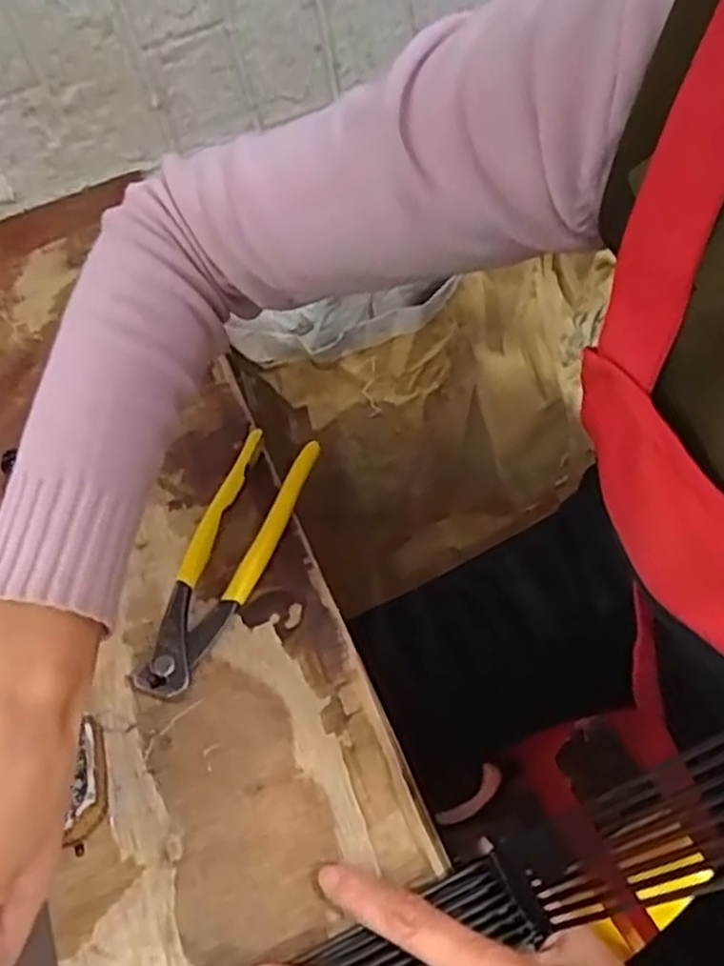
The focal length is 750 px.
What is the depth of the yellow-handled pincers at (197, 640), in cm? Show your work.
Edges: (261, 433), (138, 691)
Real span ≈ 16.0 cm
Apparent span = √((261 − 138)² + (691 − 433)²) = 286 px
Distance = focal length × real span ÷ apparent span = 750 × 16.0 ÷ 286 = 42.0 cm
